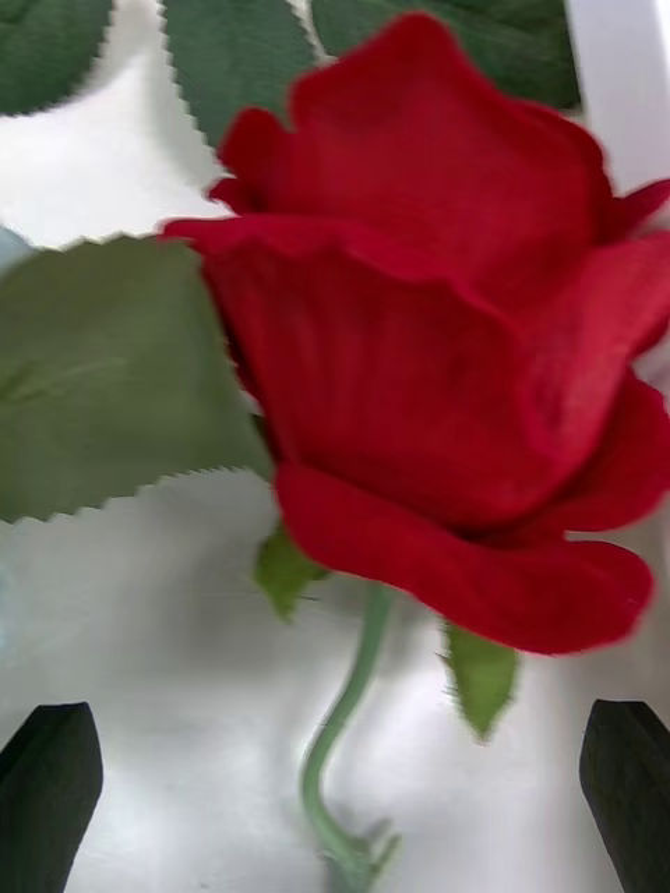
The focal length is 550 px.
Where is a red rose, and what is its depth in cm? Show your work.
Pixel: (438, 327)
Edges: (308, 553), (596, 145)
Apparent size = √((596 − 308)² + (553 − 145)²) = 499 px
True size ≈ 5.9 cm
Depth = focal length × true size ÷ apparent size = 550 × 5.9 ÷ 499 = 6.5 cm
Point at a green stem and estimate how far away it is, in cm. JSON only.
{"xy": [356, 863], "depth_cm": 11.8}
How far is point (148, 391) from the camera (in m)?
0.102
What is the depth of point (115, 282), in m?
0.078
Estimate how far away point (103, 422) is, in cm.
10.6
